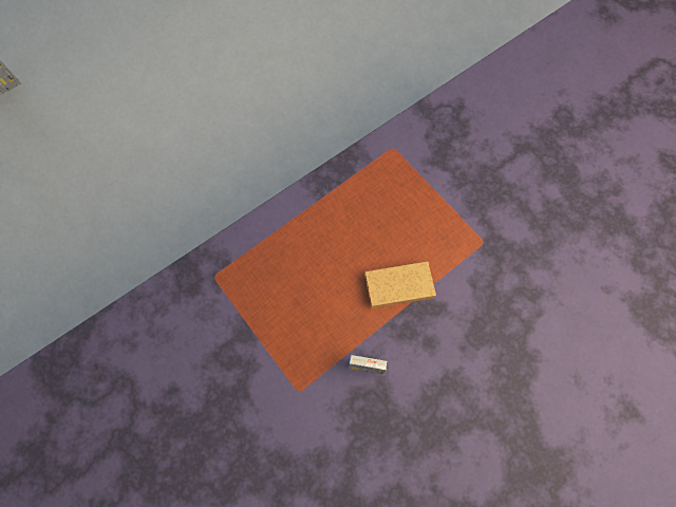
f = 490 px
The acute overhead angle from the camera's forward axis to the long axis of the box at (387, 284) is 83 deg.
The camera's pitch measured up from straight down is 19 deg.
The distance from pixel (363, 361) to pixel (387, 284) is 15 centimetres.
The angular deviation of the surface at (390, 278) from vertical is 90 deg.
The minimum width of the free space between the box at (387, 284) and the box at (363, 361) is 9 centimetres.
